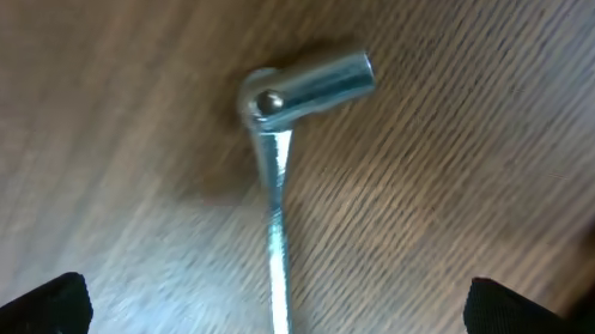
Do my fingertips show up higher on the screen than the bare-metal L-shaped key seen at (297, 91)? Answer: No.
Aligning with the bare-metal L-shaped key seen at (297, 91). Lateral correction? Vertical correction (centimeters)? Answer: I'd say 1 cm right and 4 cm up.
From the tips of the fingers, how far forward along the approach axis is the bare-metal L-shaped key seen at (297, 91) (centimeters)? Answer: About 3 cm along the axis.
